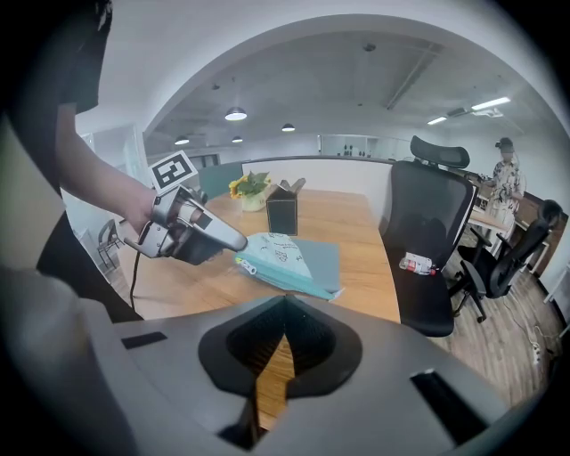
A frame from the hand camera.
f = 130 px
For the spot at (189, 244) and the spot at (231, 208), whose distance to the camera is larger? The spot at (231, 208)
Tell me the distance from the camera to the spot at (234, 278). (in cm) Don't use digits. Twenty-eight centimetres
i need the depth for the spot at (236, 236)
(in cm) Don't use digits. Twenty centimetres
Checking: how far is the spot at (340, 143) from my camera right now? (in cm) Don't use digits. Four hundred seventy-four centimetres
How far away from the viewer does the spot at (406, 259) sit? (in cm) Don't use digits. Sixty-four centimetres
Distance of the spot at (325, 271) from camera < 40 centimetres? Yes
